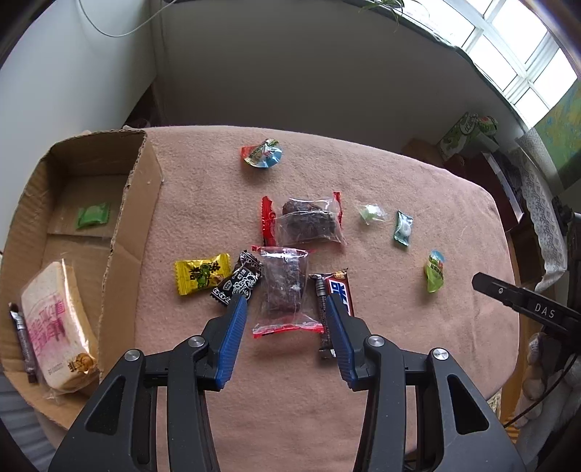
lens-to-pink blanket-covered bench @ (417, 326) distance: 8.0 inches
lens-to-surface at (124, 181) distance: 7.5 inches
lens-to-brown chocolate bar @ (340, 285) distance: 7.2 inches
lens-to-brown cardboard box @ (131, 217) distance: 5.4 inches
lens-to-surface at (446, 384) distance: 1.9 inches
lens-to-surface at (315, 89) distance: 22.8 inches
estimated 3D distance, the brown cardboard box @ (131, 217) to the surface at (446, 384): 8.0 inches
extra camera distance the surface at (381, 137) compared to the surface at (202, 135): 21.3 inches
